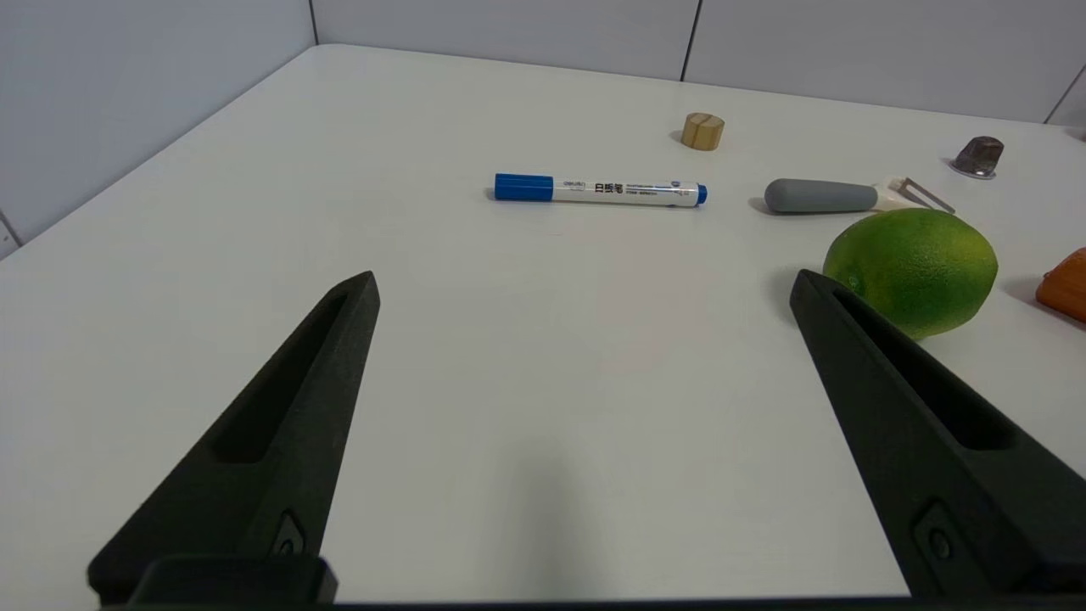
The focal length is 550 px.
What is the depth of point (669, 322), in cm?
28.4
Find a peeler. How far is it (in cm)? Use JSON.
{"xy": [793, 196], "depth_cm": 37.0}
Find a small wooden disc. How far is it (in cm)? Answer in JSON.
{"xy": [702, 128], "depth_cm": 44.6}
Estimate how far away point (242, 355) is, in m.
0.241
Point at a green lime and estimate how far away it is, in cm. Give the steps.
Pixel: (910, 257)
Edge pixels: (858, 221), (978, 308)
Size in pixels = sqrt((978 - 858)**2 + (308 - 221)**2) = 148 px
Actual size ~ 6.7 cm
Depth = focal length * actual size / size in pixels = 550 * 6.7 / 148 = 24.9 cm
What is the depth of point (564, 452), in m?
0.219
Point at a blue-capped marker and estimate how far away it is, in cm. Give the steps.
Pixel: (522, 187)
Edge pixels: (495, 186), (707, 194)
Size in pixels = sqrt((707 - 495)**2 + (194 - 186)**2) = 212 px
Actual size ~ 14.3 cm
Depth = focal length * actual size / size in pixels = 550 * 14.3 / 212 = 37.1 cm
